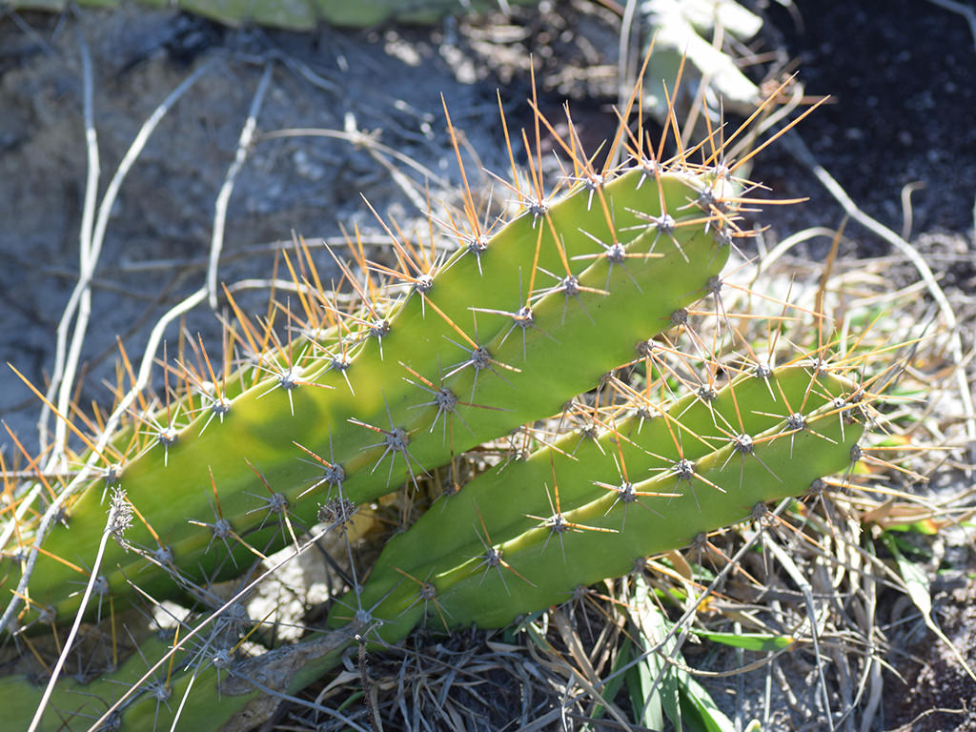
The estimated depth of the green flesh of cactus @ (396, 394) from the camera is 54.1 cm.
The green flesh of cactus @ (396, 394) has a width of 6.8 cm.
